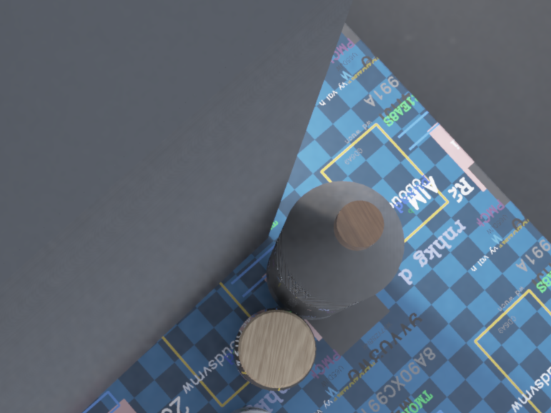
Question: Give me the depth of pixel x=537, y=194. Measure in cm.
Answer: 155.1

Question: Which has the larger distance to the camera, the jar at x=274, y=349 or the bottle at x=334, y=250?
Answer: jar

Question: For the log: distance between pixel x=474, y=128 and the jar at x=274, y=349 in cm?
Answer: 95.4

Question: What's the z-distance of pixel x=474, y=128 from the camera in cm?
Answer: 156.6

Question: Depth to pixel x=201, y=345, please. Measure in cm.
Answer: 84.6

Question: Pick the farther one: pixel x=491, y=53 or pixel x=532, y=312.
Answer: pixel x=491, y=53

Question: Please report the distance between the lens and pixel x=285, y=336. Measure in cm.
Answer: 71.9

